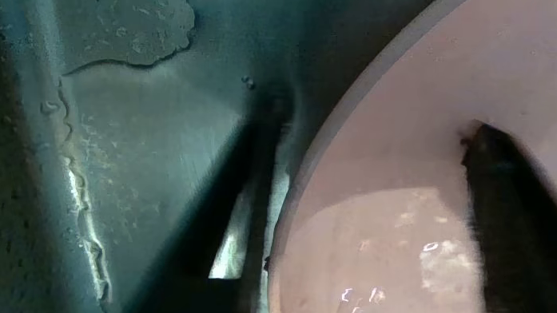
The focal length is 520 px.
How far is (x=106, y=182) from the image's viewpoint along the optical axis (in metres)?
0.130

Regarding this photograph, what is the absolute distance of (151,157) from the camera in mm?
127

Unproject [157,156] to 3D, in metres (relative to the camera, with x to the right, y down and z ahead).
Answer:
(-0.028, 0.000, 0.127)

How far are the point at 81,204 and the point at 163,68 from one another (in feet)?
0.140

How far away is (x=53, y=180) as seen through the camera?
0.127m

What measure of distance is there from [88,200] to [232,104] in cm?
4.4

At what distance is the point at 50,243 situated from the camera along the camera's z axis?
133 millimetres

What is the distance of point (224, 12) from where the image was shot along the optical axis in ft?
0.359

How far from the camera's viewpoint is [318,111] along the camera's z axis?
121 millimetres

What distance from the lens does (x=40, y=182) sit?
126 millimetres

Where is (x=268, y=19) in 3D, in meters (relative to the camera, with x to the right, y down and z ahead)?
(-0.002, -0.029, 0.110)

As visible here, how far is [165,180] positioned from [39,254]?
0.035m

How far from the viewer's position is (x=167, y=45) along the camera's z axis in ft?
0.370

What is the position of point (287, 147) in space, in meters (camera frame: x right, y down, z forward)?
(0.003, -0.002, 0.125)

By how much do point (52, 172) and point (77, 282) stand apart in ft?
0.111

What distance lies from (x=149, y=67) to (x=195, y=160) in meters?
0.025

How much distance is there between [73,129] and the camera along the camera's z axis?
0.401ft
